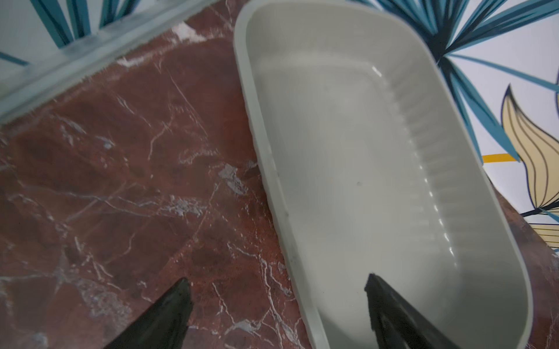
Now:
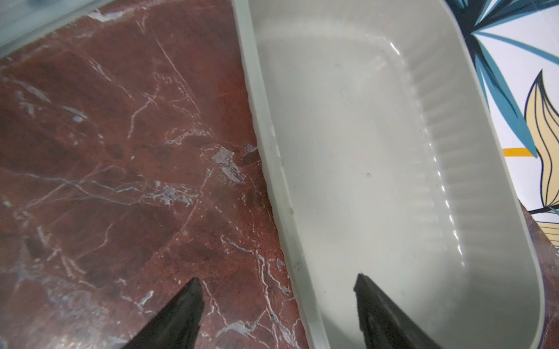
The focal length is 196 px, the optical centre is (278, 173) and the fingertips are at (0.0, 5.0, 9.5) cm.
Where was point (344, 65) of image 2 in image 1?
[332, 89]
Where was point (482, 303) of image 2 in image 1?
[475, 301]
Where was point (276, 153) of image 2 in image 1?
[272, 166]
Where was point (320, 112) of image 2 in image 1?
[312, 130]
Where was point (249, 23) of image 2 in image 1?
[246, 59]
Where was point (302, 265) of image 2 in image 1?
[297, 263]
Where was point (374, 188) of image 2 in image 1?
[366, 196]
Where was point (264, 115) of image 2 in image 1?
[262, 135]
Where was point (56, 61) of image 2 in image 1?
[91, 100]
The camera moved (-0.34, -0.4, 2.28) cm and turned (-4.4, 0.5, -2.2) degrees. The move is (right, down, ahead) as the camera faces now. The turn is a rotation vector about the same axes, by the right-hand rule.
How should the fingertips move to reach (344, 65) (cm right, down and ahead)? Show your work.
Match in image 1: (332, 89)
Lens distortion: small
With the camera's turn undone = (332, 89) rotated by (4.4, -0.5, 2.2) degrees = (336, 73)
Parallax in x = 336 - 344 = -8 px, too small to triangulate
Depth by eye: about 22.9 cm
Right of the camera: about 7.7 cm
Down from the camera: about -11.8 cm
Offset = (right, down, depth) - fingertips = (7.7, -11.8, 22.9) - (0.0, 5.0, 9.5) = (7.7, -16.8, 13.4) cm
If I closed now, would that point be between the fingertips? no
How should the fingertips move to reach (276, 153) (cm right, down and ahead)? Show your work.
Match in image 1: (272, 166)
Lens distortion: small
With the camera's turn undone = (272, 166) rotated by (4.4, -0.5, 2.2) degrees = (271, 151)
Parallax in x = 271 - 276 = -5 px, too small to triangulate
Depth by eye: about 10.9 cm
Right of the camera = (x - centre x) * depth / focal length = (276 - 278) * 10.9 / 196 = -0.1 cm
Down from the camera = (y - centre y) * depth / focal length = (153 - 173) * 10.9 / 196 = -1.1 cm
Offset = (right, down, depth) - fingertips = (-0.1, -1.1, 10.9) - (0.0, 5.0, 9.5) = (-0.1, -6.1, 1.4) cm
If I closed now, would that point be between the fingertips? no
